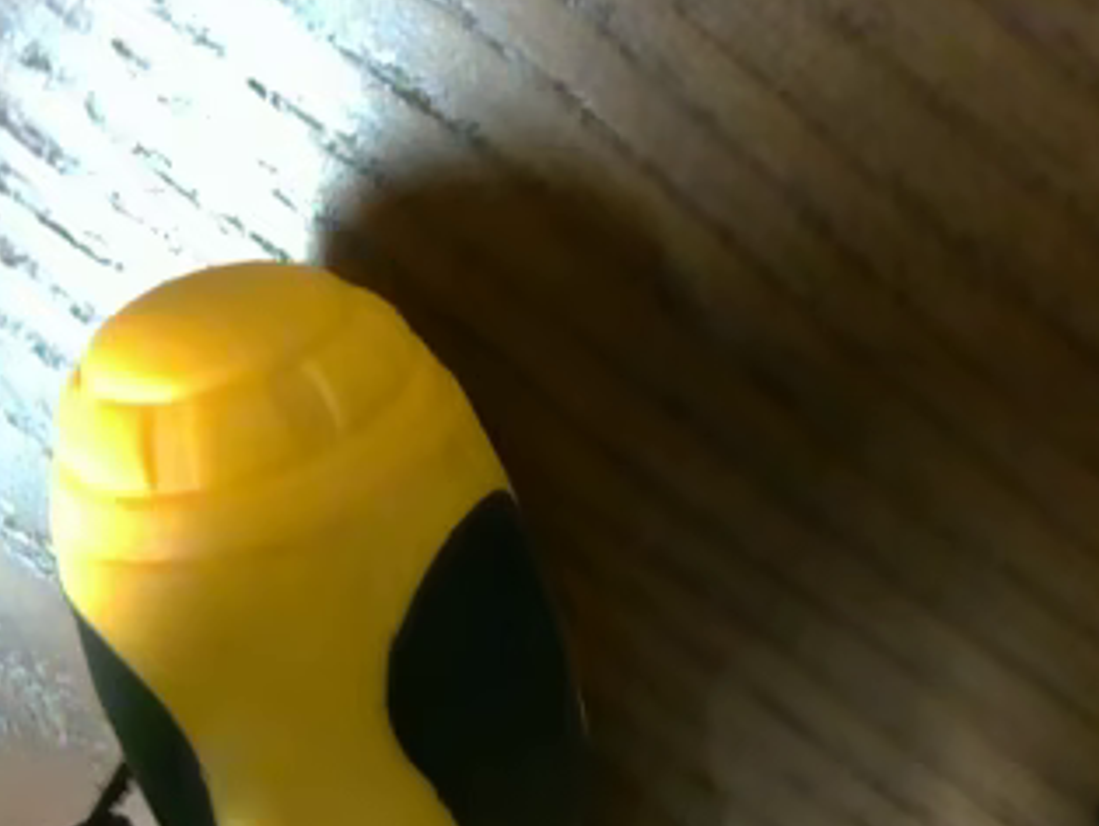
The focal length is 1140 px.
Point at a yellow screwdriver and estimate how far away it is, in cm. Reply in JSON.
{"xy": [288, 673], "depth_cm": 6.3}
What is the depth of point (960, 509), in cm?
8.2
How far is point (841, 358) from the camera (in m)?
0.078
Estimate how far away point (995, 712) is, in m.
0.091
